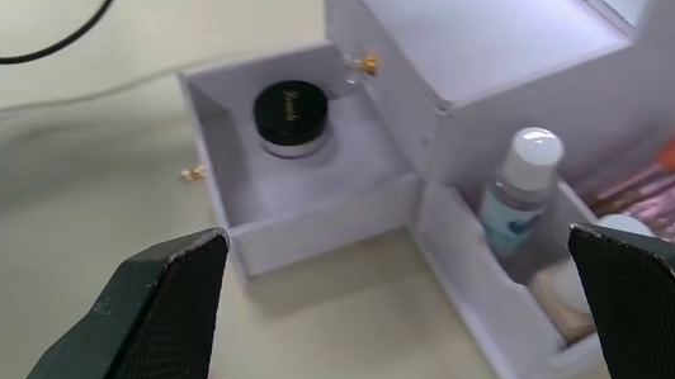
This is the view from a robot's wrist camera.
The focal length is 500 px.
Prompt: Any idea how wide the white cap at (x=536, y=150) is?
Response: 0.9 inches

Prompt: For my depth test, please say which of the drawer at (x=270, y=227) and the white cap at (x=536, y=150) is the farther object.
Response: the drawer

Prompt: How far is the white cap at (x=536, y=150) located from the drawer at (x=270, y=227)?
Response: 5.5 inches

